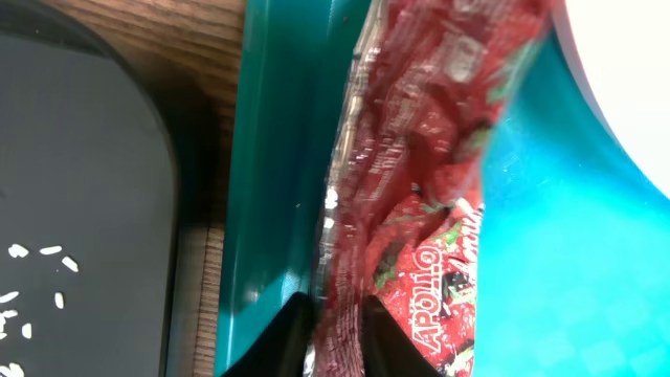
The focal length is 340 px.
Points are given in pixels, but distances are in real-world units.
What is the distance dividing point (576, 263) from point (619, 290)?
1.9 cm

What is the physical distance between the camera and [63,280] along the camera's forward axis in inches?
4.25

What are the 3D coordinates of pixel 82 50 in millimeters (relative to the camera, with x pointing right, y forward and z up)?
(-65, 86, 36)

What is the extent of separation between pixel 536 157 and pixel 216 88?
0.291ft

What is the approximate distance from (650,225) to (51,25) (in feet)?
0.571

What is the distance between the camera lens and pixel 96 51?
8.7 cm

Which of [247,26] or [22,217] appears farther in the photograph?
[22,217]

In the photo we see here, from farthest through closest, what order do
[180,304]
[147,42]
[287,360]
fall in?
[180,304], [147,42], [287,360]

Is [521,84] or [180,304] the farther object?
[180,304]

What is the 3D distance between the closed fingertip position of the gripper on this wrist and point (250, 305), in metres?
0.025

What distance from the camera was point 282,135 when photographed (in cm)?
8.7

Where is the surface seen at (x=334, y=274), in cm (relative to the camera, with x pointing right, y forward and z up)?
(0.0, 8.2, -2.1)

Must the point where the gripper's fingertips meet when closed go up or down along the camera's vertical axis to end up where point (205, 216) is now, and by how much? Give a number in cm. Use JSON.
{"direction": "up", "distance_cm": 2.6}

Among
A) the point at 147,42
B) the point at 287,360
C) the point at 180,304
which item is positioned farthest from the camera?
the point at 180,304

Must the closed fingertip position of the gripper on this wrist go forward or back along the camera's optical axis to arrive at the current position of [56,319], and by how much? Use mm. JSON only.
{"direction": "forward", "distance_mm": 18}

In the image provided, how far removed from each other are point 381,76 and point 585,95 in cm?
5.6

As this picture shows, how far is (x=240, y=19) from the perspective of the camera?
0.278ft

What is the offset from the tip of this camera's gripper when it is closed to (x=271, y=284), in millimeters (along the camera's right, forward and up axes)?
(-19, 8, 5)

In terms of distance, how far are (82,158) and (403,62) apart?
9.1 cm

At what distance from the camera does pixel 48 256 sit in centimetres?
10.5

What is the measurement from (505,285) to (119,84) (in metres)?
0.126

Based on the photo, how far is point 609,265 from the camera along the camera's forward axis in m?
0.105

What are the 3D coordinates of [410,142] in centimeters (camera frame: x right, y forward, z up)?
(1.8, 8.3, 1.1)

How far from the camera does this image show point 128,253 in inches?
4.14

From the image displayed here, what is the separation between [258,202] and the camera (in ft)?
0.297

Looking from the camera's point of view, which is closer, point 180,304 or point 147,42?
point 147,42

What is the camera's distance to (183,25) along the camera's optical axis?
8.5 centimetres
